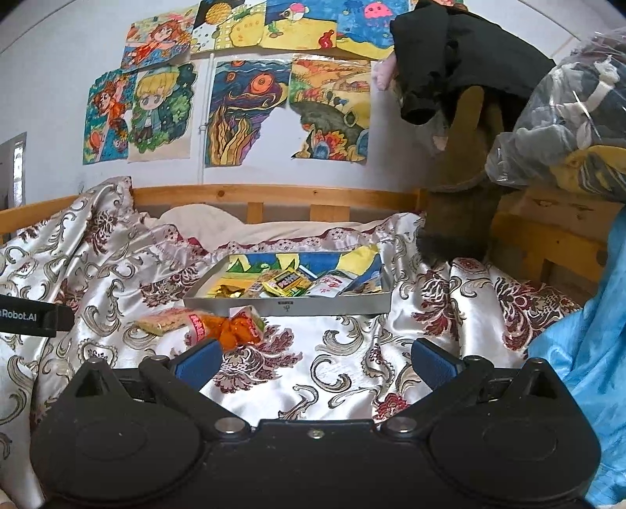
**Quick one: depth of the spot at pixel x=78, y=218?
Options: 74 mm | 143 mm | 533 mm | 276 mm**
533 mm

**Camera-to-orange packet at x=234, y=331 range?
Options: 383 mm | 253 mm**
383 mm

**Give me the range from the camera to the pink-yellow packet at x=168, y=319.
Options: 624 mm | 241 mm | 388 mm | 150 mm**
388 mm

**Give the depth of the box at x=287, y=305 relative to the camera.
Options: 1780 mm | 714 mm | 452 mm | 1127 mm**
452 mm

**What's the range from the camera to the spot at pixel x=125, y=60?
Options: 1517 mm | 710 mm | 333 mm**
710 mm

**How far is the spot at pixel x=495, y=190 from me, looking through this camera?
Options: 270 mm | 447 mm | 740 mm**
447 mm

